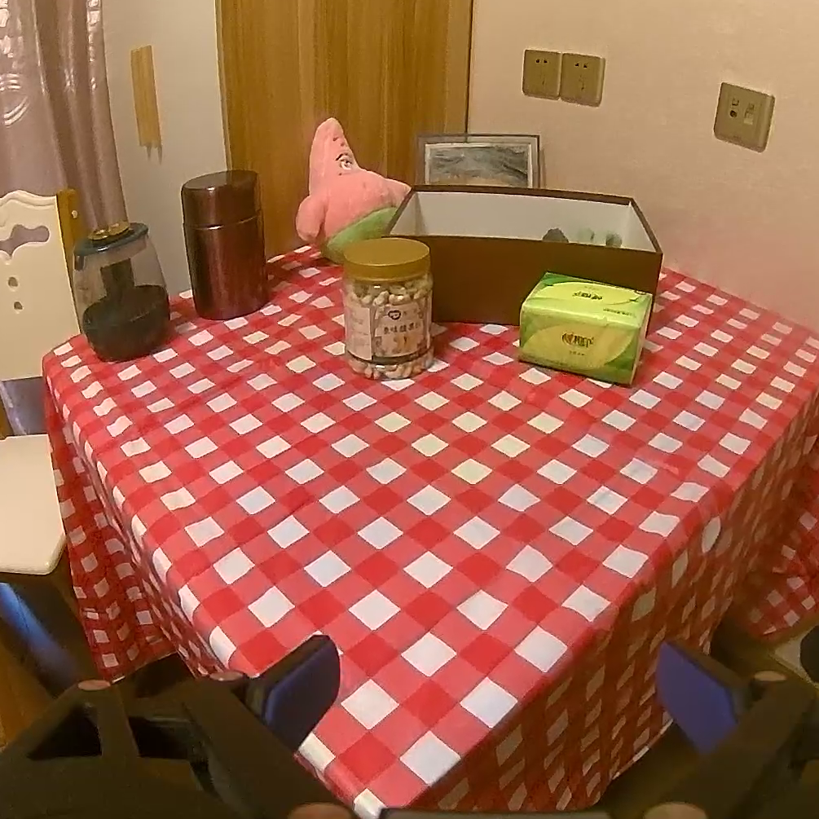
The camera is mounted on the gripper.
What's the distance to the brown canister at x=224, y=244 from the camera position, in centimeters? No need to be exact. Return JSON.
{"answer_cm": 69}
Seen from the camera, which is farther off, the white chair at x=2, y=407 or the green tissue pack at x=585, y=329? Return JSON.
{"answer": "white chair"}
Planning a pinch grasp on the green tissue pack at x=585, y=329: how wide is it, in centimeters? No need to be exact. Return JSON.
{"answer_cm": 14}
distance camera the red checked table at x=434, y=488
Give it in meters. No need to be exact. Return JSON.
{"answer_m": 0.53}
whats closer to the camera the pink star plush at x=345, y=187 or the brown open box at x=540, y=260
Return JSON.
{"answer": "brown open box"}
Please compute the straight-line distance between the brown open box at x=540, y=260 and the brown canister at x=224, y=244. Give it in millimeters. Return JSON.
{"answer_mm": 414}
